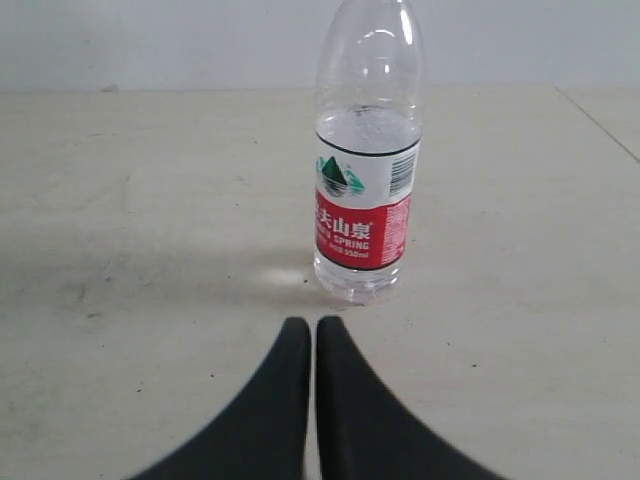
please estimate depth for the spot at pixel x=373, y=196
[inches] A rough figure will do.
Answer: Its depth is about 11 inches.
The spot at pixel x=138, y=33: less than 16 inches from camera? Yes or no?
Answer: No
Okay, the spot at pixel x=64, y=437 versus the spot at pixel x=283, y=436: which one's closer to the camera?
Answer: That would be the spot at pixel x=283, y=436.
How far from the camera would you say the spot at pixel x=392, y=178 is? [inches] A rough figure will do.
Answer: 11 inches from the camera.
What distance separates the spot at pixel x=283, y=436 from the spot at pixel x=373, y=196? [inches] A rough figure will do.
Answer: My estimate is 9 inches.
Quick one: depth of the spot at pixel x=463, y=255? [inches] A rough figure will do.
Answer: Approximately 16 inches.
